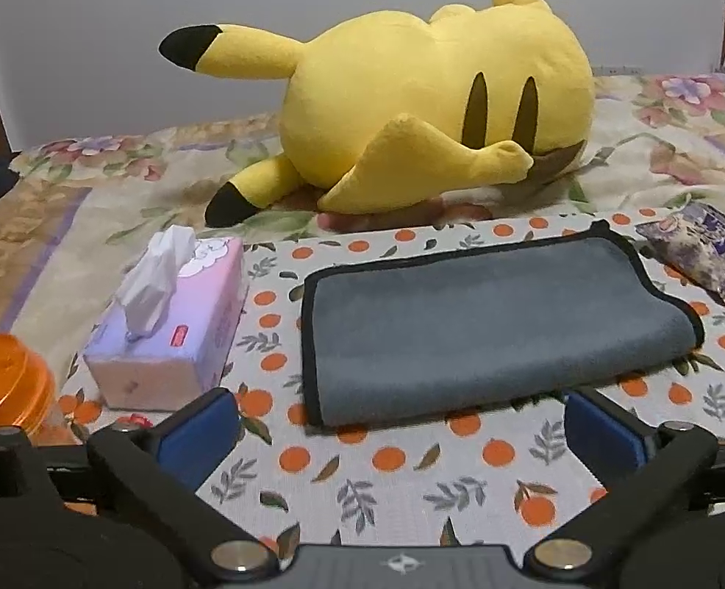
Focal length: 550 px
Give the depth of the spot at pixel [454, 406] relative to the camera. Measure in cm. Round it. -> About 36 cm
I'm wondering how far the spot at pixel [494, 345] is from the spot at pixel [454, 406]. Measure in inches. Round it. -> About 2 in
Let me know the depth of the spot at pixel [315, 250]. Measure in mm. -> About 553 mm
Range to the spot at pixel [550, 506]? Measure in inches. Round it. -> About 12 in
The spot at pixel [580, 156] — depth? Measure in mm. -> About 642 mm
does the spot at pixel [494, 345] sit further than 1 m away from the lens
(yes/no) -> No
